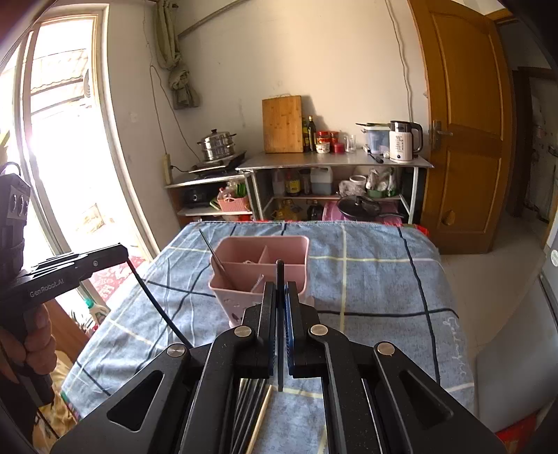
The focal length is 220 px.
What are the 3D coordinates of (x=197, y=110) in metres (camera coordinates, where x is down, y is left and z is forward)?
(-1.095, 0.712, 1.583)

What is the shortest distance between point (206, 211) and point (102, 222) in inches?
127.56

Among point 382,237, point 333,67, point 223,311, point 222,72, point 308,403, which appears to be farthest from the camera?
point 222,72

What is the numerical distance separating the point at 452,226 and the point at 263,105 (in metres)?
1.692

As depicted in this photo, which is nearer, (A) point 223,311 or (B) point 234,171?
(A) point 223,311

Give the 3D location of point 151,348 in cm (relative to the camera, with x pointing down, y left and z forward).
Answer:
(22.4, 24.8, 32.6)

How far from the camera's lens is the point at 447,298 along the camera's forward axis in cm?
31.1

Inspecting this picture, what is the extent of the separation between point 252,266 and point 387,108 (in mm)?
1560

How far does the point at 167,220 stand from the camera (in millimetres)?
1577

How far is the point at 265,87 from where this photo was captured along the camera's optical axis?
54.50 inches

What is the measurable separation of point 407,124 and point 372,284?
3.324ft

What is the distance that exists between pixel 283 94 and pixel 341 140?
22.17 inches

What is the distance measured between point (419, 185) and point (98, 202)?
14.897 ft

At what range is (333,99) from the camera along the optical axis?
1312 millimetres

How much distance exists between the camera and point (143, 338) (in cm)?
34.8

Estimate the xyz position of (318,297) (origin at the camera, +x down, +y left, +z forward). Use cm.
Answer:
(12.1, -7.9, 39.9)

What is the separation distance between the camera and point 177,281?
19.37 inches

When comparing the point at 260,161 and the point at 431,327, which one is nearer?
the point at 431,327

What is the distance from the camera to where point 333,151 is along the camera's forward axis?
1.421 m

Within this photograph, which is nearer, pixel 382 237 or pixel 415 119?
pixel 382 237

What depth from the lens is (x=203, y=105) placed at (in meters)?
1.552

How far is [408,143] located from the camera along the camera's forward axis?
950 mm

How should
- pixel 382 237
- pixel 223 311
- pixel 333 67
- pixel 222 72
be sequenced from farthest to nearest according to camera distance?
pixel 222 72, pixel 333 67, pixel 382 237, pixel 223 311
